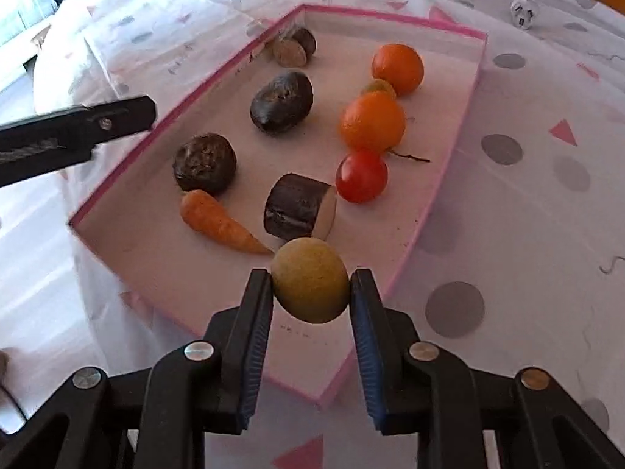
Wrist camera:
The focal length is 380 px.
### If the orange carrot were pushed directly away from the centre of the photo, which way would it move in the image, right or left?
left

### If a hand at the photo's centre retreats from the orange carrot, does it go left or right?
right

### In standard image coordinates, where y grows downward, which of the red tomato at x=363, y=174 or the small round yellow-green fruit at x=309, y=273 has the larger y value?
the small round yellow-green fruit

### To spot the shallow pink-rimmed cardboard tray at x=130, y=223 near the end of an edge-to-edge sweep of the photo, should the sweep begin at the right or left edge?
right

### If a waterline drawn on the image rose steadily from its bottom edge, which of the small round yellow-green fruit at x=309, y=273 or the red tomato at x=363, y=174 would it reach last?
the red tomato

